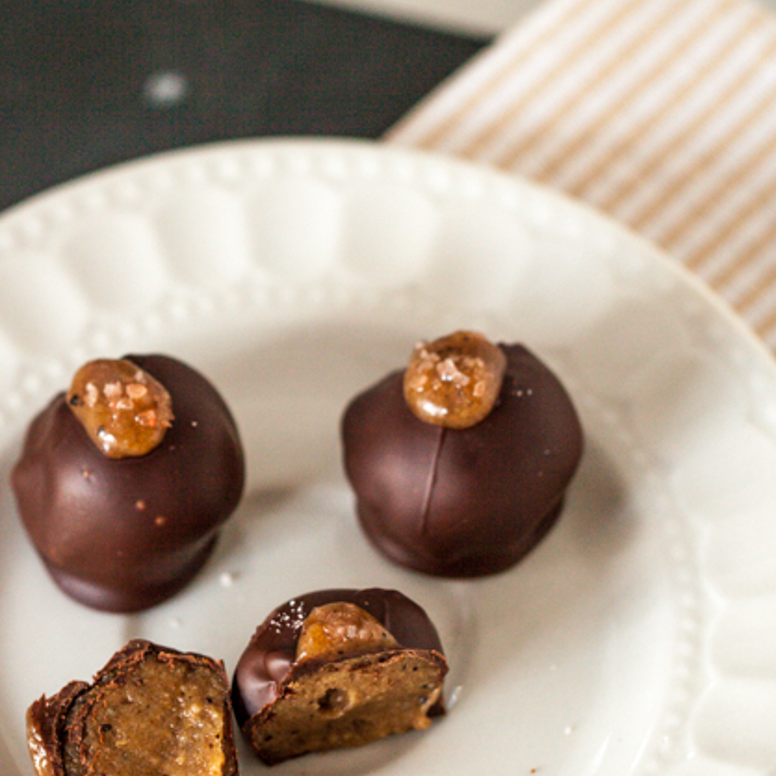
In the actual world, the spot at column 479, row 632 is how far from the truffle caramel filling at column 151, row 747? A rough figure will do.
about 2 inches
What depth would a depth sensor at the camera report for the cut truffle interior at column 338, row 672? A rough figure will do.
about 14 inches
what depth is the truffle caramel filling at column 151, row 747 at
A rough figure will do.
about 14 inches
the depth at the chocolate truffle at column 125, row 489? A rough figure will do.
about 14 inches
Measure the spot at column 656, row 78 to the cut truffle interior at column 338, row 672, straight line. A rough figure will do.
about 6 inches
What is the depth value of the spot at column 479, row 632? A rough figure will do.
about 15 inches
